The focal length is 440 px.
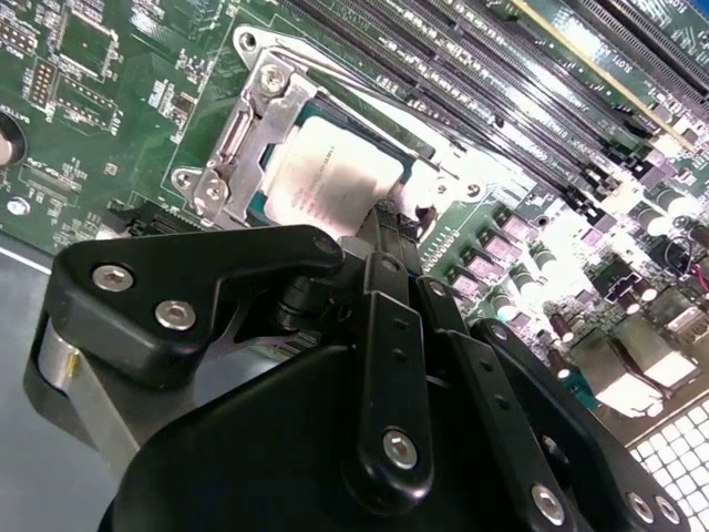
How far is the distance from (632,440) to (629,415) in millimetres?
11

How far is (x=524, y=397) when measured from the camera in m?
0.103

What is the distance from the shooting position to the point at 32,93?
0.497ft

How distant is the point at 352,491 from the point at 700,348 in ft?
0.602

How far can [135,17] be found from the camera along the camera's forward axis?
13.9 cm

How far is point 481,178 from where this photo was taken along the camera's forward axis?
0.534 ft

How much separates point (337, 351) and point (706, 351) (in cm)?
17.1

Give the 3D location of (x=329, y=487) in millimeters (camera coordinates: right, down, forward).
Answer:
(-3, 31, 61)

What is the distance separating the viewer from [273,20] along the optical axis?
0.138 metres

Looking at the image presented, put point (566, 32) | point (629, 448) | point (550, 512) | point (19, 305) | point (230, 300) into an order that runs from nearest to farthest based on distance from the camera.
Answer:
point (550, 512) < point (230, 300) < point (566, 32) < point (19, 305) < point (629, 448)

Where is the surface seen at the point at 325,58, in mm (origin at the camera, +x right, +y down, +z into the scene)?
(-9, -67, 142)

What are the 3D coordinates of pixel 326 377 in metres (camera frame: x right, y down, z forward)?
(-0.005, 0.020, 0.079)

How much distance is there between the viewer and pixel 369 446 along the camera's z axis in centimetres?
6.1

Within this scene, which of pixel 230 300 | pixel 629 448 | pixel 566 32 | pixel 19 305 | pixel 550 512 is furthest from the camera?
pixel 629 448

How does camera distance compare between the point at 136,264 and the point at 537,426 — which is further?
the point at 537,426

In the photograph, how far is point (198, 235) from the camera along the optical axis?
0.299 ft

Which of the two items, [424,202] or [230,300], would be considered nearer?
[230,300]

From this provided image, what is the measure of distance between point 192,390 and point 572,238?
0.157 metres

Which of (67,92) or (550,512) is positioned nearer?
(550,512)

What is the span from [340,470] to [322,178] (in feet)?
0.363

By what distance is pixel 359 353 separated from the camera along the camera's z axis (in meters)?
0.082

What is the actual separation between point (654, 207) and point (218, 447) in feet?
0.579

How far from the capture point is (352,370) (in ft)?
0.264
